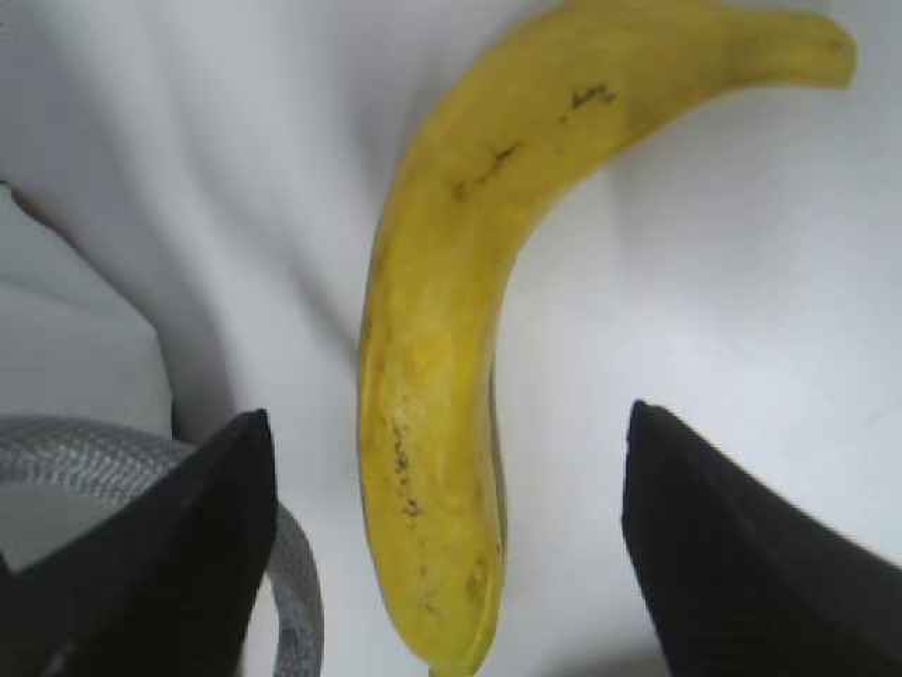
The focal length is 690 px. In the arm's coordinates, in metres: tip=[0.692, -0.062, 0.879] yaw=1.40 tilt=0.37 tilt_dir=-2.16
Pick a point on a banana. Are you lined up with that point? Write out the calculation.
Banana: pixel (465, 354)
Spot straight below the gripper: (534, 332)
Gap right in the image: about -0.010 m
Gap up in the image: about 0.003 m
Image right, in the arm's axes = (cos(yaw), sin(yaw)) = (cos(1.40), sin(1.40)) = (0.170, 0.985)
Image up, in the arm's axes = (-sin(yaw), cos(yaw)) = (-0.985, 0.170)
Move = gap right * image right + gap up * image up = -0.010 * (0.170, 0.985) + 0.003 * (-0.985, 0.170) = (-0.005, -0.009) m
Goal = tip + move = (0.692, -0.062) + (-0.005, -0.009) = (0.687, -0.071) m
Length of the move = sqrt((-0.005)^2 + (-0.009)^2) = 0.010 m
Lined up (within 0.02 m)? 0.010 < 0.02, so yes
